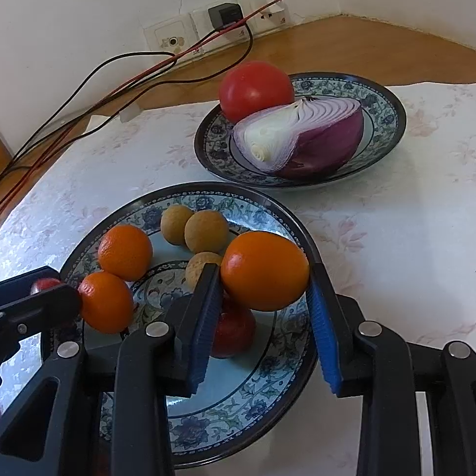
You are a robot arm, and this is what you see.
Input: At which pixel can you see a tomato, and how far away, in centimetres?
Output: (256, 91), 23.4 cm
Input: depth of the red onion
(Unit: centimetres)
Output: 15.7
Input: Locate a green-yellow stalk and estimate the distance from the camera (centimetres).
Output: Not in the image.
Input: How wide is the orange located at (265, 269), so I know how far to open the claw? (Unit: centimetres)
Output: 3.3
